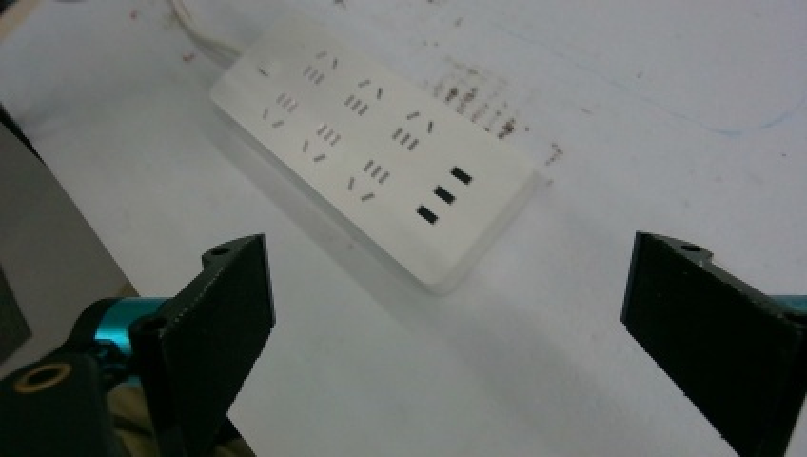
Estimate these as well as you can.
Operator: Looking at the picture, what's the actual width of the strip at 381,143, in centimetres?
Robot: 8.5 centimetres
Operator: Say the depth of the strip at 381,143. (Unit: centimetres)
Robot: 23.9 centimetres
